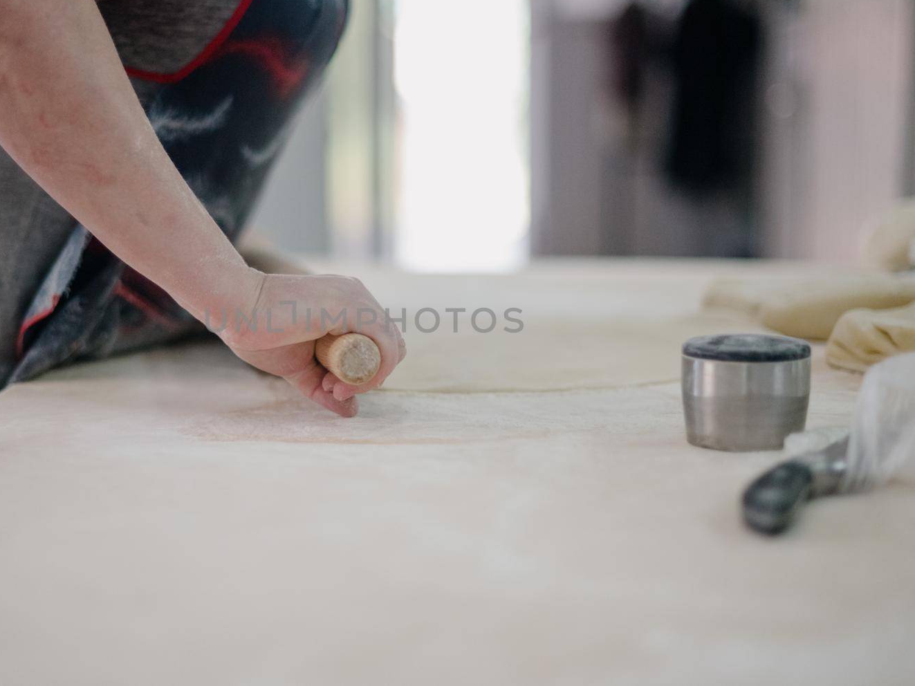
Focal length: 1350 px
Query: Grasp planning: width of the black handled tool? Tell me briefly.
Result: About 0.024 m across.
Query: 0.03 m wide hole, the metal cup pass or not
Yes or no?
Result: no
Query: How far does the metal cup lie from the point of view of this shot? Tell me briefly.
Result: The camera is 0.808 m from the metal cup.
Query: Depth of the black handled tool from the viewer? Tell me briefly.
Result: Maybe 0.704 m.
